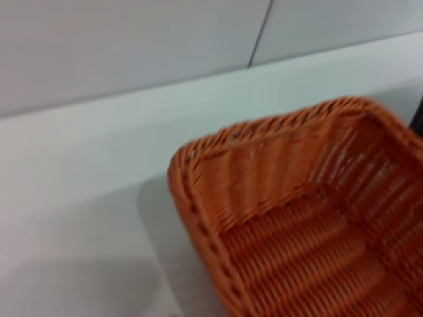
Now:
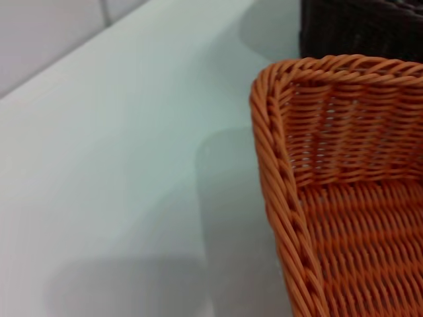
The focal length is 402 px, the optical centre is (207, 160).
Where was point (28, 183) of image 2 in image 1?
[140, 159]
